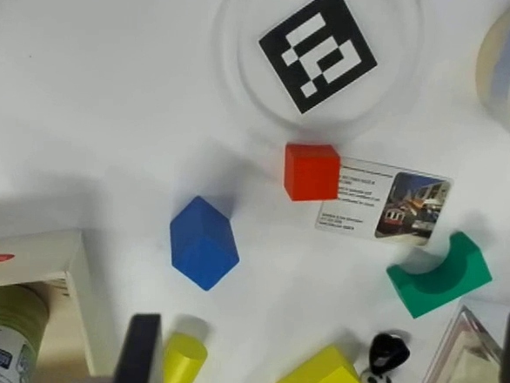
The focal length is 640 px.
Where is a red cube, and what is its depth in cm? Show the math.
Position in the image: (312, 173)
Endpoints: (312, 144), (312, 201)
Size in the image = 201 - 144 = 57 px
Actual size: about 3.6 cm
Depth = focal length * actual size / size in the image = 640 * 3.6 / 57 = 40.4 cm
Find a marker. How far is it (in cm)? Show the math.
Position in the image: (319, 50)
Endpoints: (276, 76), (357, 25)
Size in the image = sqrt((357 - 276)^2 + (76 - 25)^2) = 96 px
Actual size: about 5.7 cm
Depth = focal length * actual size / size in the image = 640 * 5.7 / 96 = 38.0 cm
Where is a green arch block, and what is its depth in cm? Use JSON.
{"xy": [446, 280], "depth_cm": 45.1}
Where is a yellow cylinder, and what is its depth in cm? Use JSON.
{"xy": [182, 367], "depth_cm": 46.6}
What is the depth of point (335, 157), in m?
0.394
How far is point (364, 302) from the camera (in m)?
0.479
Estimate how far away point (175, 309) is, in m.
0.472
